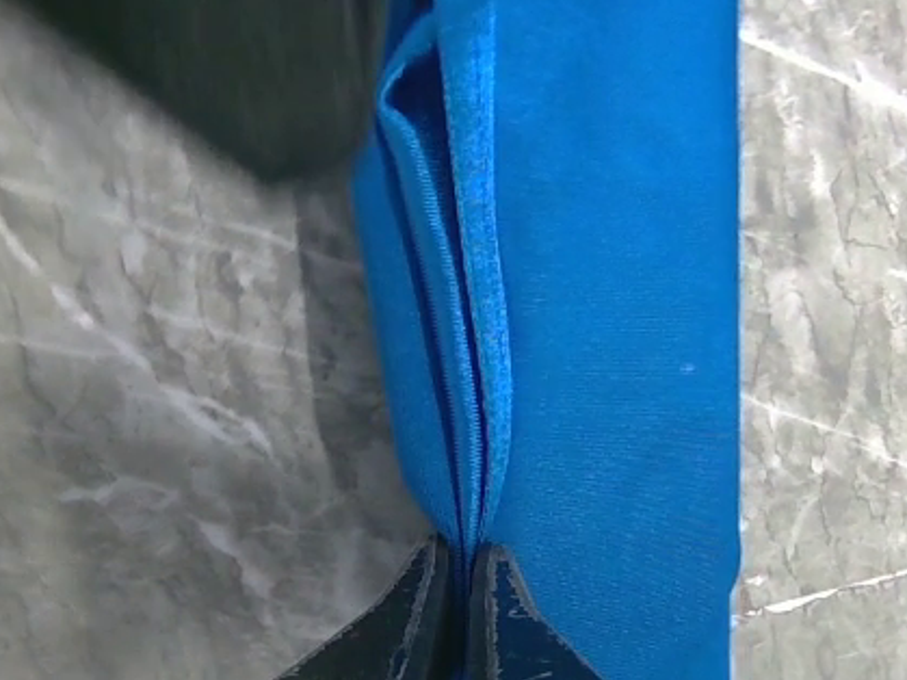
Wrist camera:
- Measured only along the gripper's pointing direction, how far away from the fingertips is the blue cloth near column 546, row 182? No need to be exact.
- 0.07 m
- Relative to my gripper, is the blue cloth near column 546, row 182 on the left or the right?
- right
